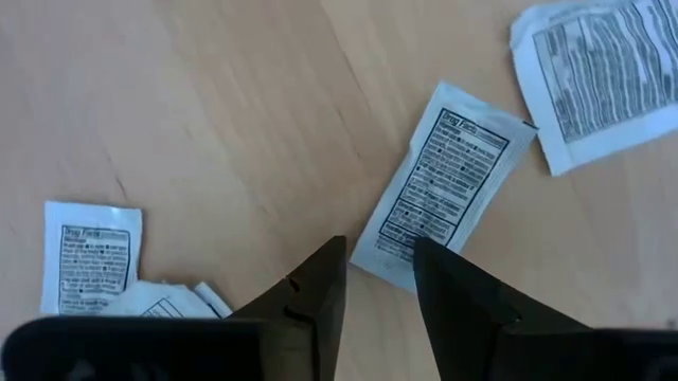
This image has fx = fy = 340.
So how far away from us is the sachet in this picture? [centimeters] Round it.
10
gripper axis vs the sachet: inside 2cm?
Nope
